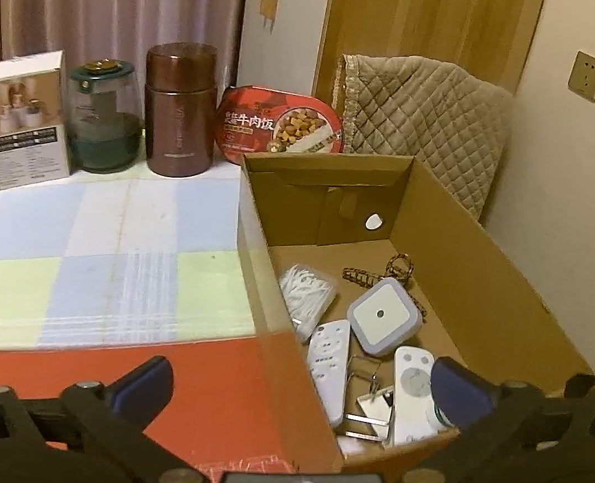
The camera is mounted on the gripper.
Could you estimate how far the white carton seen at (25, 122) is from the camera? Use a full sentence.

Measured from the camera, the white carton seen at (25, 122) is 19.5 inches away.

Please estimate how far the square white night light seen at (383, 316) lies from the brown canister seen at (180, 111). Use a full sentence.

The segment joining the square white night light seen at (383, 316) and the brown canister seen at (180, 111) has a length of 15.9 inches.

What's the z-distance of the green jar seen at (103, 119) from the camera? Use a full sentence.

The image puts the green jar seen at (103, 119) at a depth of 21.9 inches.

Give an estimate of the distance between the white remote seen at (330, 352) and the checked cloth seen at (53, 269). Use a full sentence.

A string stretched from the white remote seen at (330, 352) to the checked cloth seen at (53, 269) would measure 13.2 inches.

At what distance from the camera does the red mat seen at (62, 369) appear? Use a full sentence.

The distance between the lens and the red mat seen at (62, 369) is 13.2 inches.

